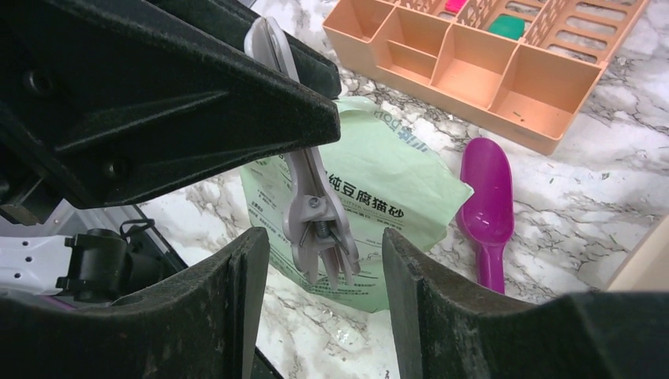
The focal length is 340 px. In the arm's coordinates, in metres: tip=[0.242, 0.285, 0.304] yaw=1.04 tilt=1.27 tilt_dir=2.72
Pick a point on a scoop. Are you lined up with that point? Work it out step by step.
Scoop: at (483, 217)
Going straight down, the gripper lands at: (324, 235)
Gap right in the picture ~ 0.089 m
Gap up in the picture ~ 0.075 m
Picture right, in the arm's axes = (cos(yaw), sin(yaw)) = (cos(1.04), sin(1.04)) = (0.506, 0.862)
Picture up, in the arm's axes = (-sin(yaw), cos(yaw)) = (-0.862, 0.506)
Move = gap right * picture right + gap up * picture up = 0.089 * (0.506, 0.862) + 0.075 * (-0.862, 0.506) = (-0.020, 0.115) m
Target = tip + move = (0.242, 0.285) + (-0.020, 0.115) = (0.222, 0.400) m
Distance to move = sqrt((-0.020)**2 + 0.115**2) = 0.117 m
Lined up (within 0.02 m)? 0.117 >= 0.02, so no
